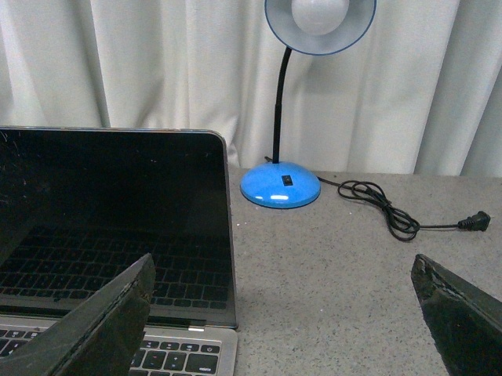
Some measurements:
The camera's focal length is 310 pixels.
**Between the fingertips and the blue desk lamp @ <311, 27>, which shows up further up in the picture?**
the blue desk lamp @ <311, 27>

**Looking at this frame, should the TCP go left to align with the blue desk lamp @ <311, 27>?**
no

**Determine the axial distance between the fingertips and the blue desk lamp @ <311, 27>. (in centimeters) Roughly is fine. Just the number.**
31

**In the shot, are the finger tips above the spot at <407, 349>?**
yes

